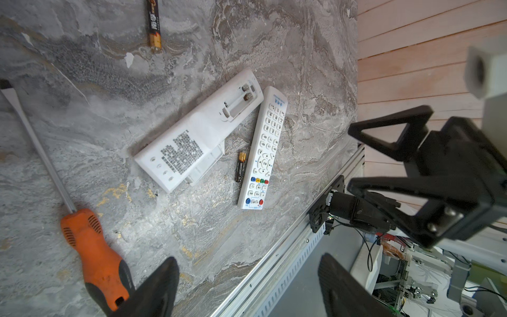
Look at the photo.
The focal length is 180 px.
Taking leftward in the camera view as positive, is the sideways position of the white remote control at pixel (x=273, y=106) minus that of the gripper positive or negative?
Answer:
negative
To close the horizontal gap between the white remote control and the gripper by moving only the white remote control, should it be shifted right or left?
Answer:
left
